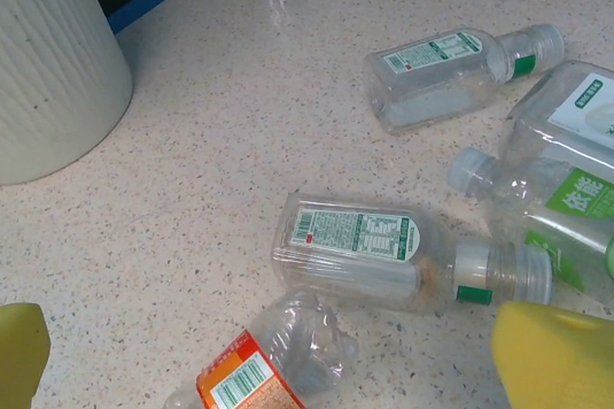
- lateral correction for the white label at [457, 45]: right
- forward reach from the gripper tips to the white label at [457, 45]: 11.8 in
